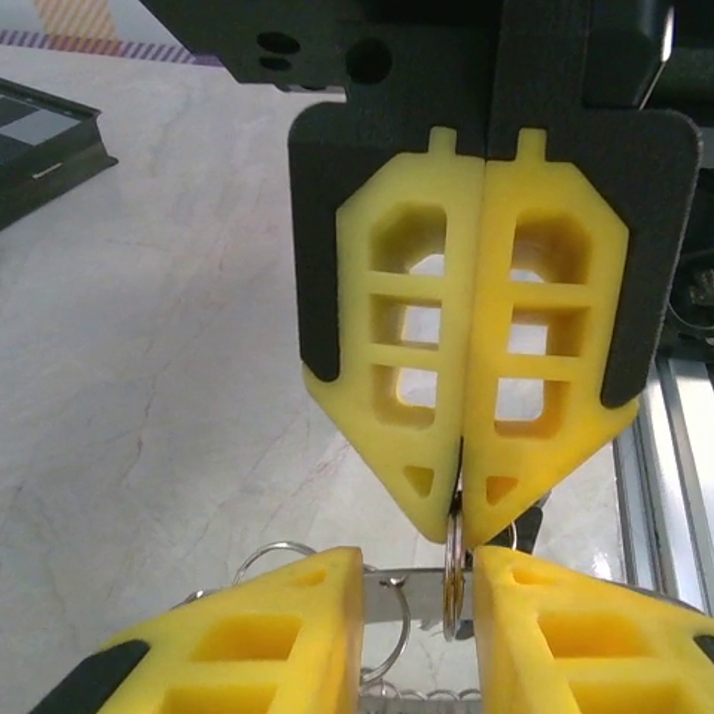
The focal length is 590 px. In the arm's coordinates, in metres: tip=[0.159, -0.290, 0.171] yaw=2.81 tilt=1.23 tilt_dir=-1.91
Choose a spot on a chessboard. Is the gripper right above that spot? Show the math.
Chessboard: at (24, 145)
Going straight down, the gripper lands at: (415, 625)
Error right in the image: about -0.265 m
Error up in the image: about 0.342 m
Image right, in the arm's axes = (cos(yaw), sin(yaw)) = (cos(2.81), sin(2.81)) = (-0.946, 0.326)
Image up, in the arm's axes = (-sin(yaw), cos(yaw)) = (-0.326, -0.946)
Move = error right * image right + error up * image up = -0.265 * (-0.946, 0.326) + 0.342 * (-0.326, -0.946) = (0.139, -0.410) m
New position = tip + move = (0.159, -0.290) + (0.139, -0.410) = (0.298, -0.700) m
Length of the move = sqrt(0.139^2 + (-0.410)^2) = 0.433 m
Lined up (within 0.02 m)? 0.433 >= 0.02, so no
